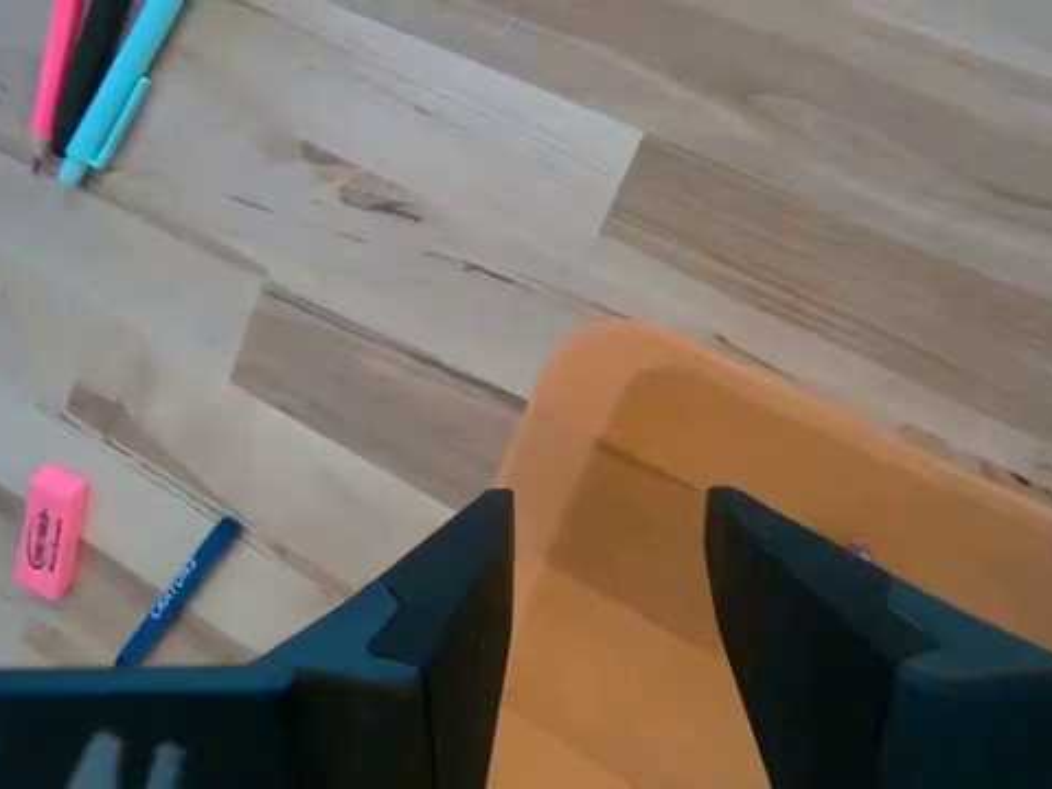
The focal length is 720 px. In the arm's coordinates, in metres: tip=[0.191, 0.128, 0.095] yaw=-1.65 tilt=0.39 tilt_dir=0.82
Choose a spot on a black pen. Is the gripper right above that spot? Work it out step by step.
Black pen: pixel (101, 47)
Where the gripper would land: (701, 420)
Error right in the image: about -0.216 m
Error up in the image: about 0.127 m
Image right, in the arm's axes = (cos(yaw), sin(yaw)) = (cos(-1.65), sin(-1.65)) = (-0.079, -0.997)
Image up, in the arm's axes = (-sin(yaw), cos(yaw)) = (0.997, -0.079)
Move = error right * image right + error up * image up = -0.216 * (-0.079, -0.997) + 0.127 * (0.997, -0.079) = (0.144, 0.205) m
Target = tip + move = (0.191, 0.128) + (0.144, 0.205) = (0.335, 0.333) m
Length of the move = sqrt(0.144^2 + 0.205^2) = 0.251 m
Lined up (within 0.02 m)? 0.251 >= 0.02, so no
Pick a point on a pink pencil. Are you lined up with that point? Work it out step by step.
Pink pencil: pixel (58, 66)
Where the gripper would land: (701, 420)
Error right in the image: about -0.234 m
Error up in the image: about 0.122 m
Image right, in the arm's axes = (cos(yaw), sin(yaw)) = (cos(-1.65), sin(-1.65)) = (-0.079, -0.997)
Image up, in the arm's axes = (-sin(yaw), cos(yaw)) = (0.997, -0.079)
Move = error right * image right + error up * image up = -0.234 * (-0.079, -0.997) + 0.122 * (0.997, -0.079) = (0.140, 0.224) m
Target = tip + move = (0.191, 0.128) + (0.140, 0.224) = (0.331, 0.352) m
Length of the move = sqrt(0.140^2 + 0.224^2) = 0.264 m
Lined up (within 0.02 m)? 0.264 >= 0.02, so no
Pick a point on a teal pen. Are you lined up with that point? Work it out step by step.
Teal pen: pixel (101, 132)
Where the gripper would land: (701, 420)
Error right in the image: about -0.216 m
Error up in the image: about 0.097 m
Image right, in the arm's axes = (cos(yaw), sin(yaw)) = (cos(-1.65), sin(-1.65)) = (-0.079, -0.997)
Image up, in the arm's axes = (-sin(yaw), cos(yaw)) = (0.997, -0.079)
Move = error right * image right + error up * image up = -0.216 * (-0.079, -0.997) + 0.097 * (0.997, -0.079) = (0.114, 0.208) m
Target = tip + move = (0.191, 0.128) + (0.114, 0.208) = (0.305, 0.336) m
Length of the move = sqrt(0.114^2 + 0.208^2) = 0.237 m
Lined up (within 0.02 m)? 0.237 >= 0.02, so no
